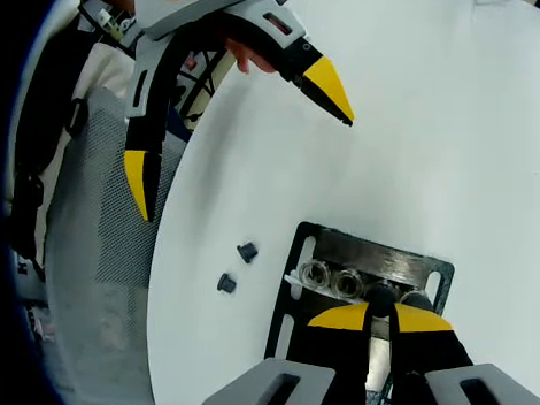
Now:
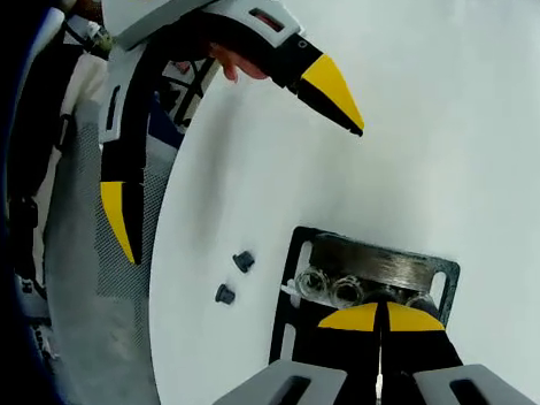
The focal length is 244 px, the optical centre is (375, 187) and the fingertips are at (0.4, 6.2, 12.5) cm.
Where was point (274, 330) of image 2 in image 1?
[272, 320]
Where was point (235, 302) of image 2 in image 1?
[236, 292]
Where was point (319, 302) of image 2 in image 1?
[321, 292]
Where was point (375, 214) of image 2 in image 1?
[374, 213]
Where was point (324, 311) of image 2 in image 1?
[322, 303]
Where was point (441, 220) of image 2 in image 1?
[438, 221]
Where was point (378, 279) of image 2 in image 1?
[377, 272]
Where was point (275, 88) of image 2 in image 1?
[281, 81]
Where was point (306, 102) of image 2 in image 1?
[307, 95]
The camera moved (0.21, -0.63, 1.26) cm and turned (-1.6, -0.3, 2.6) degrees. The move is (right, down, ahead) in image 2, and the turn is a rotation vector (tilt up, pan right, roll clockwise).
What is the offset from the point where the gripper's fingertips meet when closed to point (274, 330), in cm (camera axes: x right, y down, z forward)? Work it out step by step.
In image 1: (272, 320)
Lens distortion: too large to triangulate
Estimated depth ≈ 16.8 cm
Right of the camera ≈ -8.6 cm
Down from the camera ≈ 12.2 cm
From the fingertips = (right, down, depth) - fingertips = (-8.6, 12.2, 16.8) - (0.4, 6.2, 12.5) = (-9.0, 6.0, 4.3) cm
Is that point where the fingertips would close? no
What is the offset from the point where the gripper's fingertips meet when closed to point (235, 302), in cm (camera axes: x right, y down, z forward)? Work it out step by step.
In image 1: (236, 292)
Lens distortion: too large to triangulate
Estimated depth ≈ 17.8 cm
Right of the camera ≈ -12.8 cm
Down from the camera ≈ 10.5 cm
From the fingertips = (right, down, depth) - fingertips = (-12.8, 10.5, 17.8) - (0.4, 6.2, 12.5) = (-13.2, 4.3, 5.3) cm
Is that point where the fingertips would close? no
